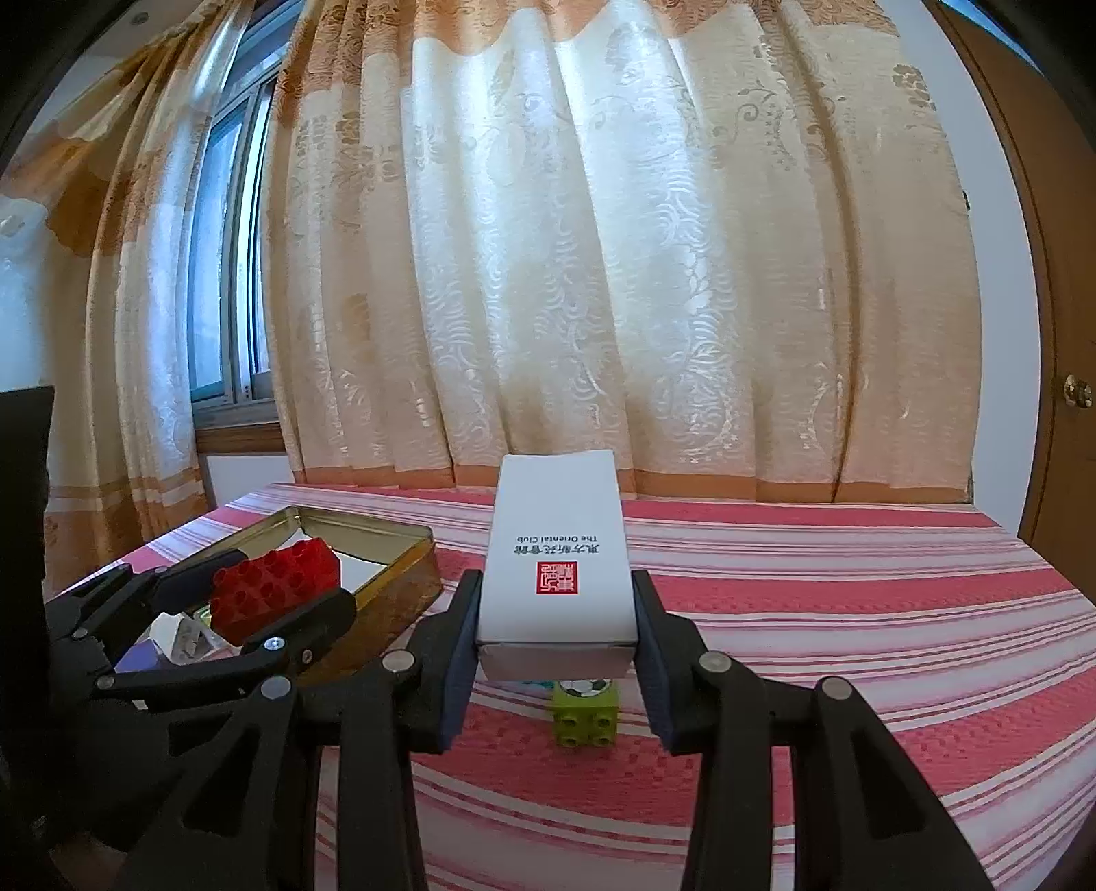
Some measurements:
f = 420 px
I'd like to know the width of the white box at pixel (557, 607).
Answer: 4.0 centimetres
Can you tell how far the green block is from the camera?
Answer: 17.3 centimetres
What's the range from the camera to the gold tin?
Answer: 26.9 centimetres
